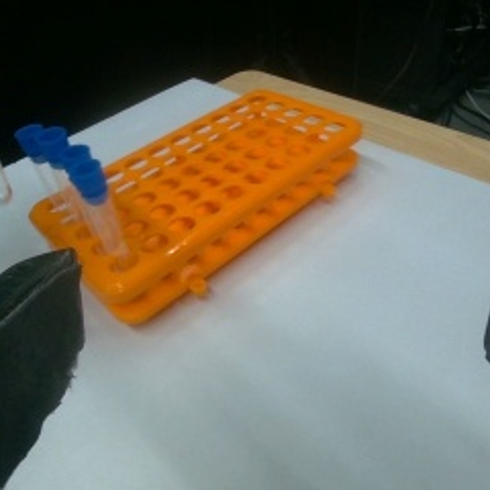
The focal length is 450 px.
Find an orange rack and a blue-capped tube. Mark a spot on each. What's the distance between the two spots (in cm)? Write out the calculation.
Orange rack: pixel (213, 184), depth ≈ 32.7 cm
Blue-capped tube: pixel (84, 168), depth ≈ 22.2 cm
Offset in the image plane ≈ 5.9 cm
Depth offset = 32.7 - 22.2 = 10.5 cm
Straight-line distance = sqrt(offset in the image plane^2 + depth offset^2) = sqrt(5.9^2 + 10.5^2) = 12.0 cm
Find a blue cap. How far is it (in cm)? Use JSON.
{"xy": [27, 133], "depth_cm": 26.2}
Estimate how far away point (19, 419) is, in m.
0.069
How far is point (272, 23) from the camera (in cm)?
145.2
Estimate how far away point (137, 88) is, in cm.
121.2
